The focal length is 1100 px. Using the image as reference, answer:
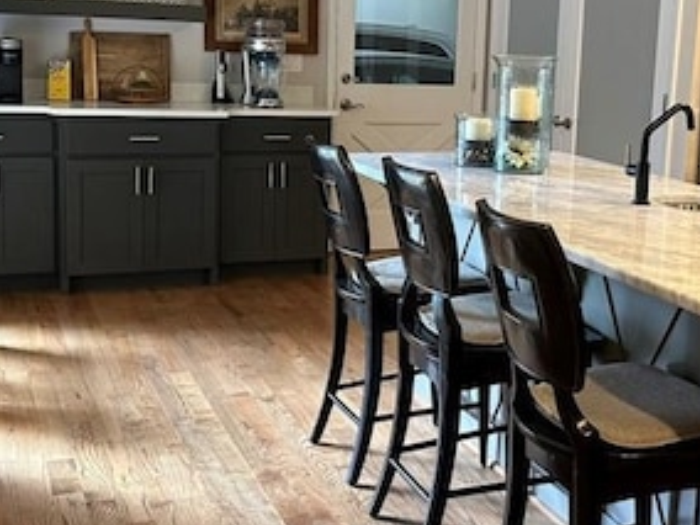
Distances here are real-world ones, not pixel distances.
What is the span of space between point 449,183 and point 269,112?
2.51 meters

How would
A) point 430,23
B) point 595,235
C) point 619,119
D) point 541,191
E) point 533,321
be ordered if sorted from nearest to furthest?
point 533,321, point 595,235, point 541,191, point 619,119, point 430,23

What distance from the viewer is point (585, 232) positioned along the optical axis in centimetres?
257

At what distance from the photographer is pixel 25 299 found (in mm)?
5392

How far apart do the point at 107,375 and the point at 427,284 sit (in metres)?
2.01

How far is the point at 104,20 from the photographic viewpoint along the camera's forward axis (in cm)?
580

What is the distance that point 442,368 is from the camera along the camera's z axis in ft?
8.87

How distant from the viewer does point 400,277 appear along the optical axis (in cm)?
326

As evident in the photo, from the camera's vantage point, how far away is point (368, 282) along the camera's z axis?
3176 mm

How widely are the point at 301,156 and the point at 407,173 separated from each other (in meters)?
3.09

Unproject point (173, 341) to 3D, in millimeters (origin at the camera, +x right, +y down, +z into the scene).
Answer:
(-732, 326, 4773)

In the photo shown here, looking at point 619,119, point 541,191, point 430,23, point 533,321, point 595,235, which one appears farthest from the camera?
point 430,23

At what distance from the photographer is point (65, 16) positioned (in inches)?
222

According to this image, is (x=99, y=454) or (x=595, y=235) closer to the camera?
(x=595, y=235)

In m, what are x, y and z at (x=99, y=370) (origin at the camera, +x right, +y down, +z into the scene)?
(-0.95, 0.41, 4.37)

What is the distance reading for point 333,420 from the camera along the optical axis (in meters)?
3.87

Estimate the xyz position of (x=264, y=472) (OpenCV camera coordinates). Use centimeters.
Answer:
(-25, 63, 341)

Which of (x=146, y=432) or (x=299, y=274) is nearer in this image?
(x=146, y=432)

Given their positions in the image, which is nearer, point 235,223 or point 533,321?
point 533,321

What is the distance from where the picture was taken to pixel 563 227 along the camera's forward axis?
8.62 feet

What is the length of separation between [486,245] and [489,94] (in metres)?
4.46

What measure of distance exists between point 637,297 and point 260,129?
3.28 meters

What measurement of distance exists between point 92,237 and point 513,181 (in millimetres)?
2706
